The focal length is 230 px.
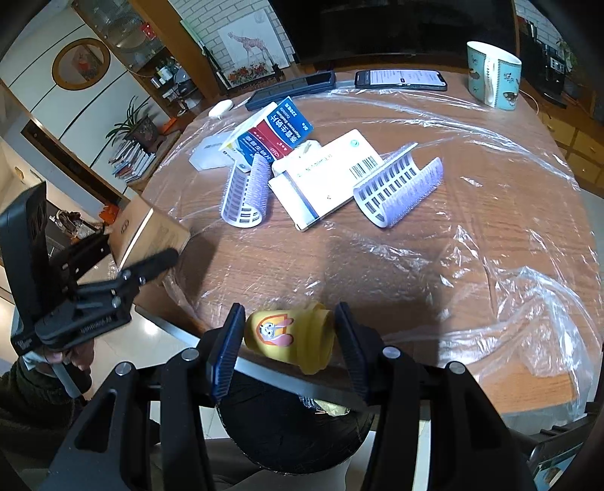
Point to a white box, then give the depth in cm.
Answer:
(324, 177), 18.2 cm

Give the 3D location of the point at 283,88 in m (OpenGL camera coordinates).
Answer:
(-0.012, 0.280, -0.319)

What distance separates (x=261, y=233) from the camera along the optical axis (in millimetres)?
217

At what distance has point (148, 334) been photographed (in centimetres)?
130.3

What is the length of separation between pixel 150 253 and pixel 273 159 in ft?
0.49

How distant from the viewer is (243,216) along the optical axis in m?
0.22

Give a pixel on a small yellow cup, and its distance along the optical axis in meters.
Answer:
[290,338], 0.100 meters

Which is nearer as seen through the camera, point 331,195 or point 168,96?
point 331,195

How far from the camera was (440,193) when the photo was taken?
163mm

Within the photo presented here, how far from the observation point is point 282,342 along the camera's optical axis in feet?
0.34

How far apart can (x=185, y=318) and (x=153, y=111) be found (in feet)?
6.84

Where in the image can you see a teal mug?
(491, 76)

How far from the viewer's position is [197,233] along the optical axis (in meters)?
0.26

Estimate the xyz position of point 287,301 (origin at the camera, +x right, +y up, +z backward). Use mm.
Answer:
(-2, -36, -178)

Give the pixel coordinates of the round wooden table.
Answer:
(491,211)

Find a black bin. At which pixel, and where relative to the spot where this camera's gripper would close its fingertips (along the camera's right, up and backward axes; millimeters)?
[287,426], offset (-8, -282, -216)

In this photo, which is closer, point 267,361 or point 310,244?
point 267,361

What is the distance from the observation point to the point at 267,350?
0.355 ft

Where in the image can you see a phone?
[400,79]

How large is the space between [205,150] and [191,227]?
12.3cm

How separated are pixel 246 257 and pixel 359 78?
32.1 cm

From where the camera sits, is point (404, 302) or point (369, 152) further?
point (369, 152)

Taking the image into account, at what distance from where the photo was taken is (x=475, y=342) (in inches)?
4.32
